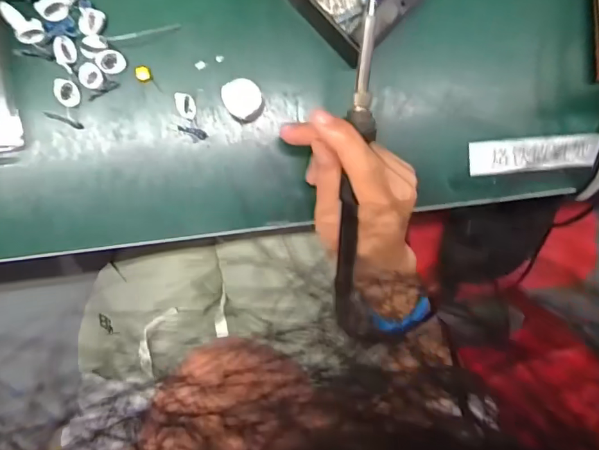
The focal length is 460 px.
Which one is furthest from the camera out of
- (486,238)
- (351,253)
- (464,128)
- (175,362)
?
(486,238)

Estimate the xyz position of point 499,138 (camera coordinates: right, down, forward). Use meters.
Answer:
(0.165, -0.071, 0.378)

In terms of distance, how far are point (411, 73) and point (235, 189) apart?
0.173 meters

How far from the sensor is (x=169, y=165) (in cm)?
35.6

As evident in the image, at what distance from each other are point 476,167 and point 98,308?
53.0 centimetres

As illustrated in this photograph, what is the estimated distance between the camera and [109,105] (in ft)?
1.152

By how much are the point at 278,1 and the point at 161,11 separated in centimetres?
9.0

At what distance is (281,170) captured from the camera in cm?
36.9

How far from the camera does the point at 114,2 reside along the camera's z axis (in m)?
0.344

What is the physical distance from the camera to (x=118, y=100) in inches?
13.81

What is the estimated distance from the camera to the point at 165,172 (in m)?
0.357

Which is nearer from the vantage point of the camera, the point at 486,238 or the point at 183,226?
the point at 183,226

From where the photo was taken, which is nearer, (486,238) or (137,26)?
(137,26)

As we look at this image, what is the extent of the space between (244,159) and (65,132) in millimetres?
135

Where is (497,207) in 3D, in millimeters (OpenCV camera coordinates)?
(256, -23, 593)

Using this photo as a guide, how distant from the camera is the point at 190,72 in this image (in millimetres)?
354

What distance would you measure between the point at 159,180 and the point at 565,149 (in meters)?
0.334

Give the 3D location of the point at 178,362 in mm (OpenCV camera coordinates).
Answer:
(-137, 157, 527)

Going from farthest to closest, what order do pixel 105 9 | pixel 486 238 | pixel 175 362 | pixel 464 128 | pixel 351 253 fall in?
pixel 486 238, pixel 175 362, pixel 464 128, pixel 105 9, pixel 351 253

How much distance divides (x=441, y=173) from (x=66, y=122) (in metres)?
0.298

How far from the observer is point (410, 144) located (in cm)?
38.6

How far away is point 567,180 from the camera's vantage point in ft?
1.274

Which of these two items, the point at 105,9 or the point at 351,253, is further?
the point at 105,9
